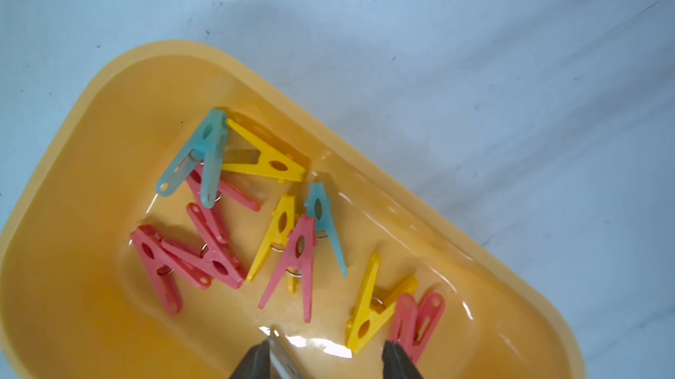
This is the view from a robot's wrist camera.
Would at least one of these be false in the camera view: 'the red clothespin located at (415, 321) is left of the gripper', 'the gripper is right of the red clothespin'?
Yes

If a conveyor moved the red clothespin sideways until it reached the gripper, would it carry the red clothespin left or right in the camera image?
Left

